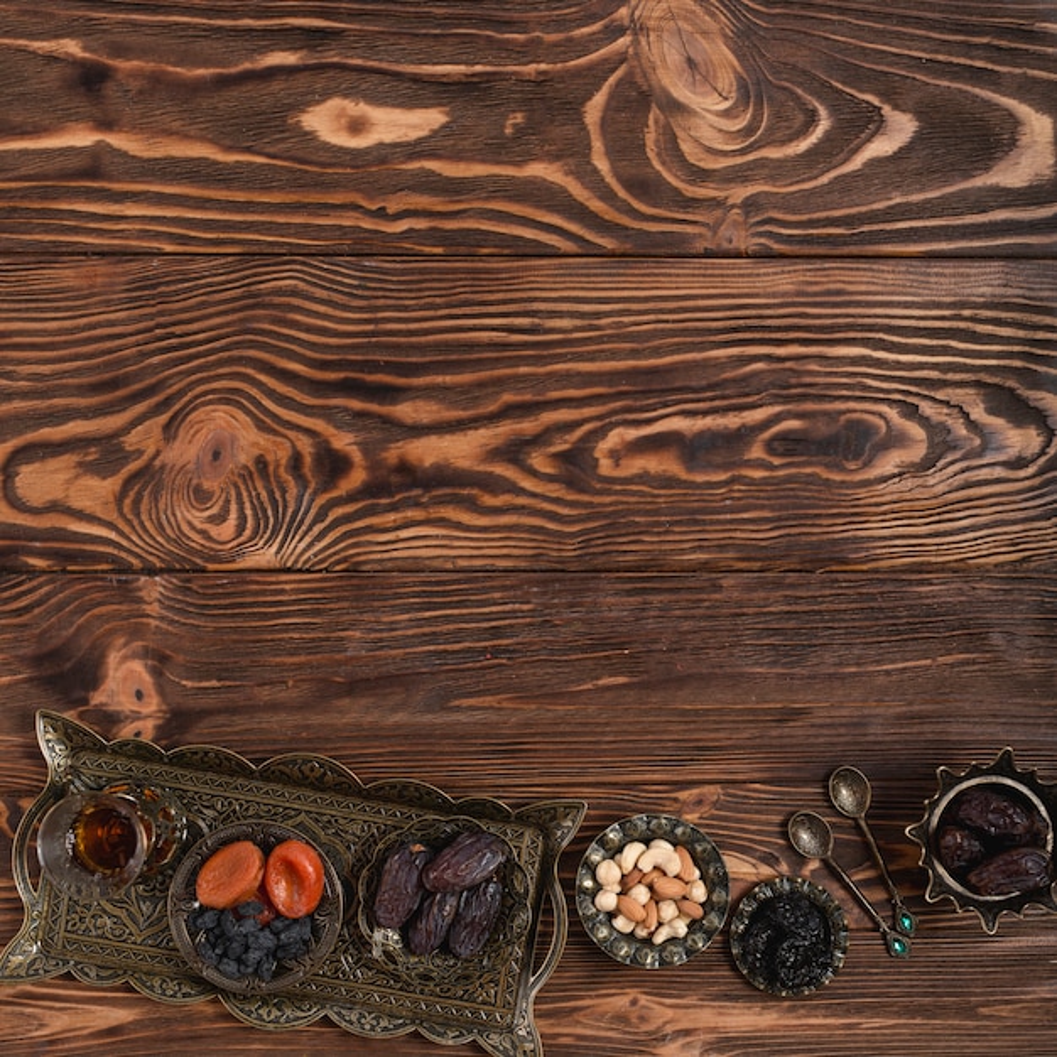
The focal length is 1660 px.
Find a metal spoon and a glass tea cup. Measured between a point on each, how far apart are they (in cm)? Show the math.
Metal spoon: at (856, 809), depth ≈ 100.0 cm
Glass tea cup: at (108, 840), depth ≈ 94.8 cm
Gap across the image ≈ 43.8 cm
Depth gap = 100.0 - 94.8 = 5.2 cm
Total distance = √(gap across the image² + depth gap²) = √(43.8² + 5.2²) = 44.1 cm
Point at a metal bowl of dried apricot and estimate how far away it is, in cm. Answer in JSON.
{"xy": [255, 907], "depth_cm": 94.5}
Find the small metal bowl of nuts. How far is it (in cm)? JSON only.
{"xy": [652, 890], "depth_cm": 97.7}
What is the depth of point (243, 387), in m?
1.004
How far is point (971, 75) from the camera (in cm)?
101.3
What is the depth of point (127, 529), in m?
1.004
